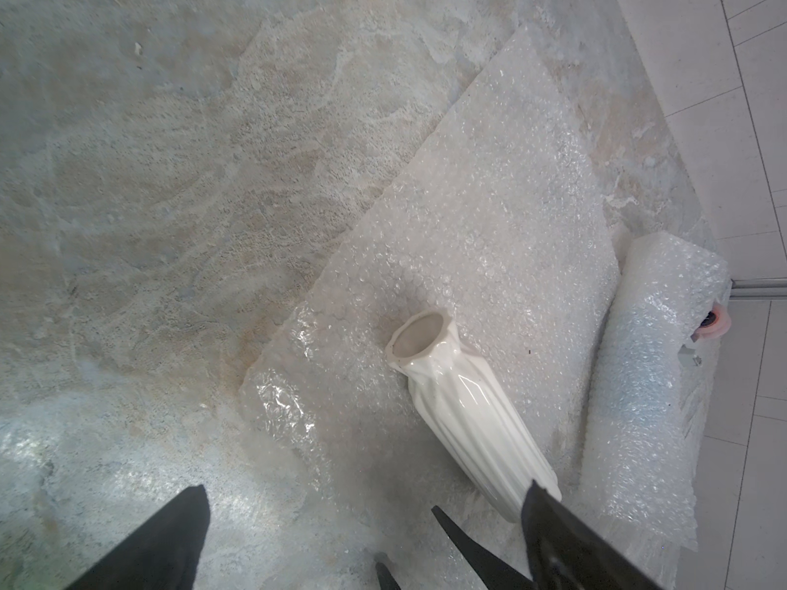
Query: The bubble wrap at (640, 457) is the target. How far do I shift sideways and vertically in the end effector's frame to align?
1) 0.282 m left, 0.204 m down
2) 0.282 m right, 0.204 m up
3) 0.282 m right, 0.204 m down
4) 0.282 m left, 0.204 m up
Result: 3
